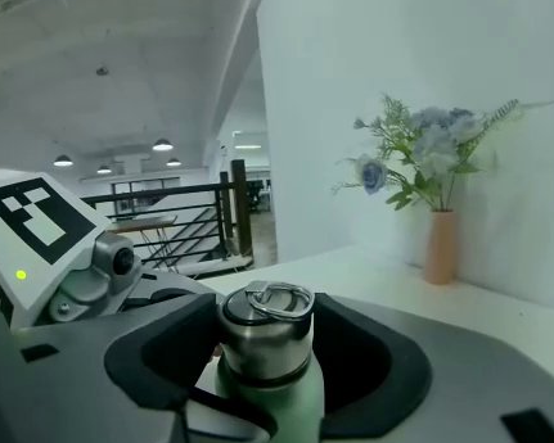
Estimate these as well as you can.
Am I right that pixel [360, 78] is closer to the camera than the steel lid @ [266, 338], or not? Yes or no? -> no
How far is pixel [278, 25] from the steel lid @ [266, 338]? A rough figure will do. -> 1166 millimetres
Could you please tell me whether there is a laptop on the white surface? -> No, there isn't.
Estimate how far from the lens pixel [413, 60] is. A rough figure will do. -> 269 millimetres
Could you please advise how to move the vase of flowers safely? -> Grip the vase gently around its body and keep it upright, taking care not to crush the flowers.
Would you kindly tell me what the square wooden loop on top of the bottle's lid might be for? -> The loop is a round metal ring, likely for carrying.
